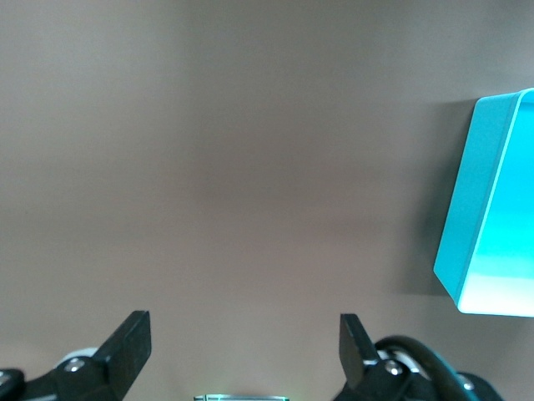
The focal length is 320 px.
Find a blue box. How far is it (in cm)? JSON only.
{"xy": [485, 259], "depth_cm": 56.5}
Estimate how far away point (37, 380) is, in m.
0.104
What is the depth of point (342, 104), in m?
0.485
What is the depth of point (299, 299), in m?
0.587
